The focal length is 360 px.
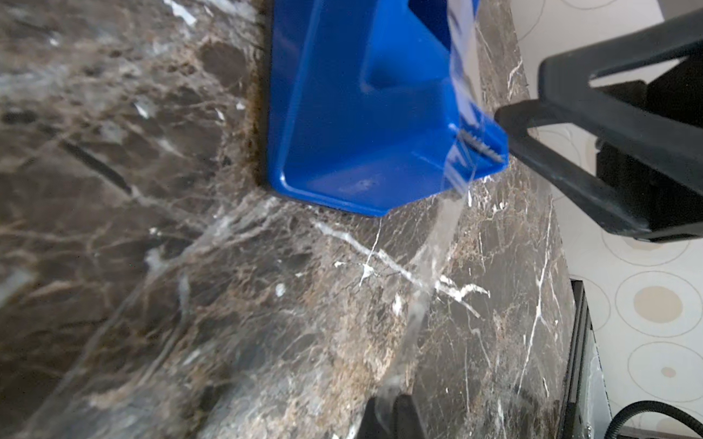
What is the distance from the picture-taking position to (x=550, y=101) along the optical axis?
11.3cm

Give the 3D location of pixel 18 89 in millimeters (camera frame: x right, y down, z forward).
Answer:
(-69, -26, 83)

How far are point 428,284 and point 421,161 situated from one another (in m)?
0.11

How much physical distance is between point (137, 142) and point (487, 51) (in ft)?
1.03

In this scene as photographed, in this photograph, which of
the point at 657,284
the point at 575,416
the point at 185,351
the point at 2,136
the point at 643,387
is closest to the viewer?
the point at 2,136

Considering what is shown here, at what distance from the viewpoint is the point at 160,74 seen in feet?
0.34

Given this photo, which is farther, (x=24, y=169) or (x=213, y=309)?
(x=213, y=309)

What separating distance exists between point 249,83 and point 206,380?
0.284 feet

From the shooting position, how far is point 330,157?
10.8 cm

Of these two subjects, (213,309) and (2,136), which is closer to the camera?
(2,136)

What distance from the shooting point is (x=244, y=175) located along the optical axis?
12.0cm

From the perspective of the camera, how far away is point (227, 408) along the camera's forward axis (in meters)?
0.11

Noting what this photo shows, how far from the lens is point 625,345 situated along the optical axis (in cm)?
54.3

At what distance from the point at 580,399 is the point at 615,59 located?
42.8 centimetres

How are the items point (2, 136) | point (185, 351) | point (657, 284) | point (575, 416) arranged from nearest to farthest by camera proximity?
point (2, 136) < point (185, 351) < point (575, 416) < point (657, 284)

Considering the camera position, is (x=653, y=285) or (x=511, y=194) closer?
(x=511, y=194)

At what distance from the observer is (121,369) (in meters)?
0.09

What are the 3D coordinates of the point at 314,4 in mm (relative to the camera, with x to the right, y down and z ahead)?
(-11, -65, 117)

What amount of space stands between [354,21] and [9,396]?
11.2 cm

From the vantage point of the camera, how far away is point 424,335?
0.19m

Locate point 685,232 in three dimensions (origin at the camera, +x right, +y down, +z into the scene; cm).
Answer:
(13.8, 0.5, 13.7)

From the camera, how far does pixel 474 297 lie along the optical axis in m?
0.24

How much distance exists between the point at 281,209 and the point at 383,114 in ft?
0.17
